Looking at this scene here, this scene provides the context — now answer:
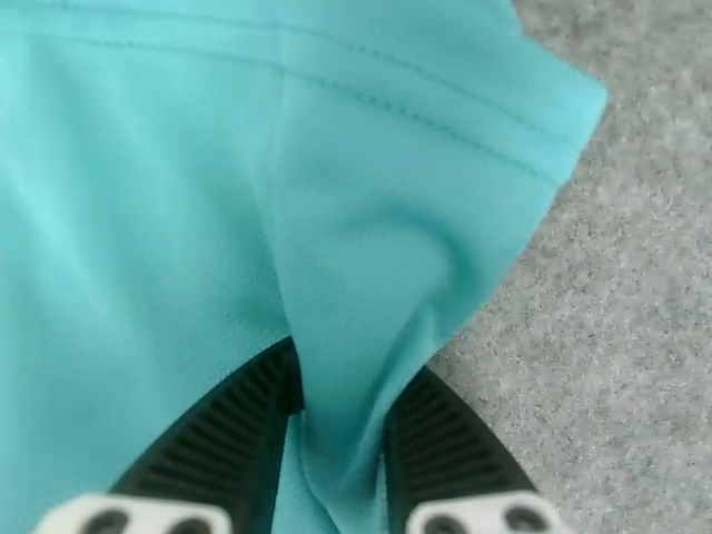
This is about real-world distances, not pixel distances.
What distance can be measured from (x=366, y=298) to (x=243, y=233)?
1.66 inches

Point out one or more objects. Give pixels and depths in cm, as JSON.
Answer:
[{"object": "teal shirt", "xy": [145, 223], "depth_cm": 14.8}]

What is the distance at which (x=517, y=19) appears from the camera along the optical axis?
0.501ft

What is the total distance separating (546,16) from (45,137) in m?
0.16

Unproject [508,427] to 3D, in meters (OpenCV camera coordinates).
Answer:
(0.048, 0.054, 0.171)

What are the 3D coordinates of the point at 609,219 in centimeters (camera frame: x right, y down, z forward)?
(8.2, -1.6, 17.0)

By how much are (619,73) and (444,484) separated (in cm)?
14.7

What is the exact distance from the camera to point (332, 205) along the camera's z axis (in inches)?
5.44

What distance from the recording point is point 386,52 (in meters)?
0.14

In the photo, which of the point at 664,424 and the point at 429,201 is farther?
the point at 664,424

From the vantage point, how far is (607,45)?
0.16 m

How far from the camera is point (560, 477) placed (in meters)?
0.18

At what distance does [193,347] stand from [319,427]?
4.8 centimetres

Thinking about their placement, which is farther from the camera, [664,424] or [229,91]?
[664,424]

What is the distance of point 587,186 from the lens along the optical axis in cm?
16.7

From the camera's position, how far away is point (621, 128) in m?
0.17

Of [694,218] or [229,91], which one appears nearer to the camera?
[229,91]

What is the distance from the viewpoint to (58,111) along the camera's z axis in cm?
14.4
